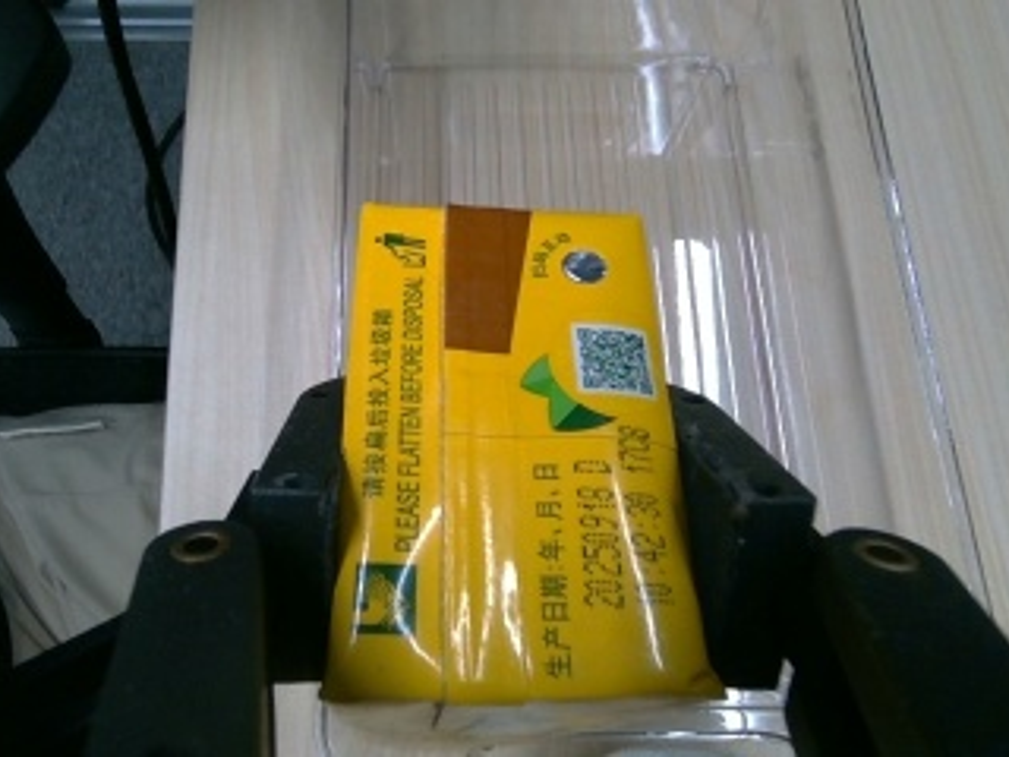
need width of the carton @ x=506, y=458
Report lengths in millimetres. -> The carton @ x=506, y=458: about 35 mm.
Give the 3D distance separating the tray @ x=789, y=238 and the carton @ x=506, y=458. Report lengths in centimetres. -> roughly 25.2 cm
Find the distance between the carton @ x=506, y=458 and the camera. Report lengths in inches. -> It's 2.7 in away.
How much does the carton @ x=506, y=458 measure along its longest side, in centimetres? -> I'd guess 5.4 cm.
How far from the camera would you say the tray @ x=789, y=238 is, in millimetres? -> Around 272 mm.
